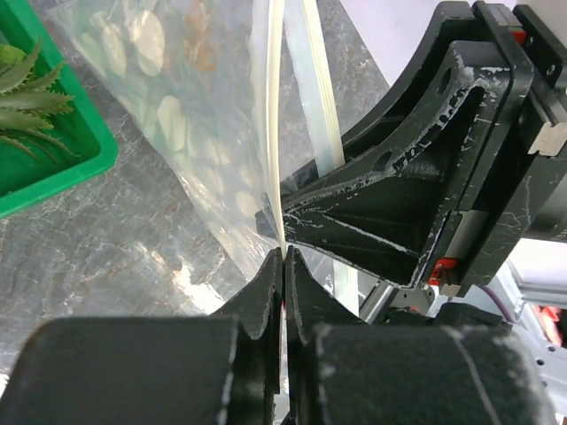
Q: Could you estimate how far the pineapple crown near <18, 80> is from the camera? A rough figure will do. Spell it out.
A: twenty-two centimetres
Q: Could you estimate how far point <286, 120> is from the camera? A rough figure will do. Spell it out.
A: forty-one centimetres
Q: Could you estimate how far point <485, 194> is from the camera? A rough figure will do. Spell it out.
A: twelve centimetres
Q: Could you estimate how far point <301, 290> is from the camera? A rough figure will do. Spell it out.
A: ten centimetres
Q: Could you estimate how far point <107, 53> is from the camera? A rough figure will do. Spell it out.
A: thirty-one centimetres
